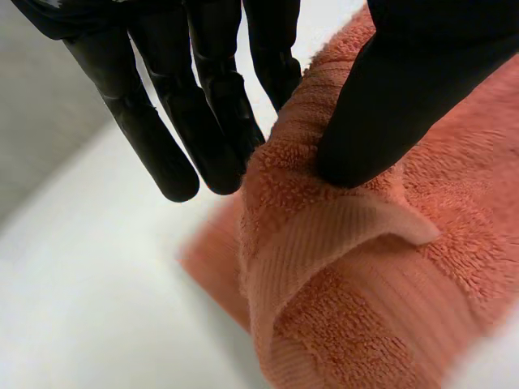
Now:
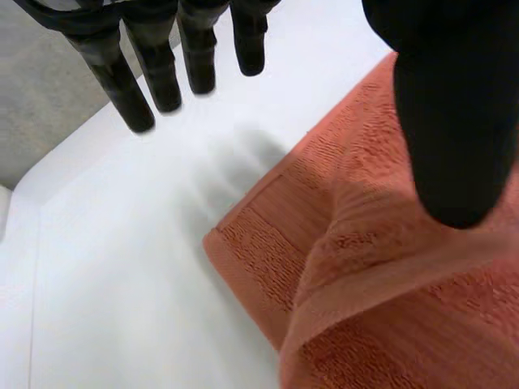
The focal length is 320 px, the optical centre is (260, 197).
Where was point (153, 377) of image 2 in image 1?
[163, 356]
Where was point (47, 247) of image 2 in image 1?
[39, 287]
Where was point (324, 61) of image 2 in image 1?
[264, 103]
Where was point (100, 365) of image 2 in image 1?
[114, 362]
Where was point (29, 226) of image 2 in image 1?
[14, 274]
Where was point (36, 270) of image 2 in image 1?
[31, 308]
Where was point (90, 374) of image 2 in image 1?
[106, 372]
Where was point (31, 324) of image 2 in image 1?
[37, 353]
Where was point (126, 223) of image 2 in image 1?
[116, 251]
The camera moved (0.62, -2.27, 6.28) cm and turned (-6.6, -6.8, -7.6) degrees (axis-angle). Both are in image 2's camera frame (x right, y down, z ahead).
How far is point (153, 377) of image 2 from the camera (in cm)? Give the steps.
Same point in image 1: (163, 356)
Lens distortion: small
With the camera's turn undone = (163, 356) rotated by (6.6, 6.8, 7.6) degrees = (190, 298)
Parallax in y = 298 - 377 = -79 px
Pixels from centre = 298 - 197 = 101 px
Depth = (focal length * move down - pixels from centre * move ahead) / parallax = (320 * (-2.27) - 101 * 6.28) / (-79) = (-726.4 - 634.28) / (-79) = -1360.68 / (-79) = 17.2 cm
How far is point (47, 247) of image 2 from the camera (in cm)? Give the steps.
Same point in image 1: (39, 287)
Lens distortion: small
With the camera's turn undone = (39, 287) rotated by (6.6, 6.8, 7.6) degrees = (88, 219)
Parallax in x = 88 - 47 = 41 px
Pixels from centre = 88 - 260 = -172 px
Depth = (focal length * move right - pixels from centre * move ahead) / parallax = (320 * 0.62 - (-172) * 6.28) / 41 = (198.4 - (-1080.16)) / 41 = 1278.56 / 41 = 31.2 cm
